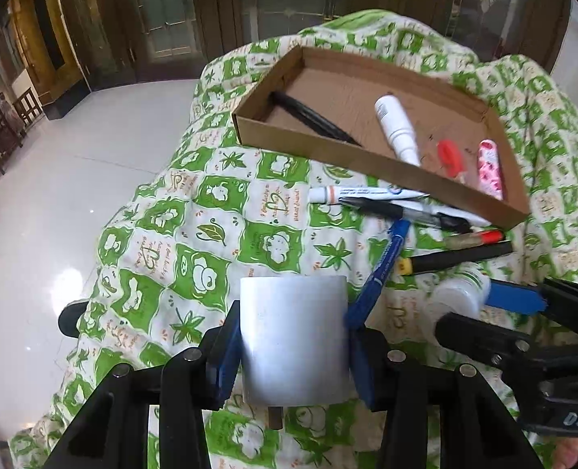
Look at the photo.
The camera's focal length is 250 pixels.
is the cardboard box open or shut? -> open at the top
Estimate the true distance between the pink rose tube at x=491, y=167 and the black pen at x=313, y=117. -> 21.1 centimeters
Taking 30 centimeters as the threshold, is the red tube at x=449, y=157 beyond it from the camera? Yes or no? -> No
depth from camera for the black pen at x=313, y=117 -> 23.3 centimeters
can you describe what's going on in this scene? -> a surface covered with a green and white patterned cloth has an open cardboard box on it, with a few pens and tubes inside and more pens lying next to it. black gripper jaws reach in from the bottom around a plain white cylinder, with more gripper parts at the right. behind it there's a pale shiny floor and some dark wooden furniture.
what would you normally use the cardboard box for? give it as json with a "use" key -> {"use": "holding or storing things"}
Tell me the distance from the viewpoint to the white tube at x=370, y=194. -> 19.1 centimeters
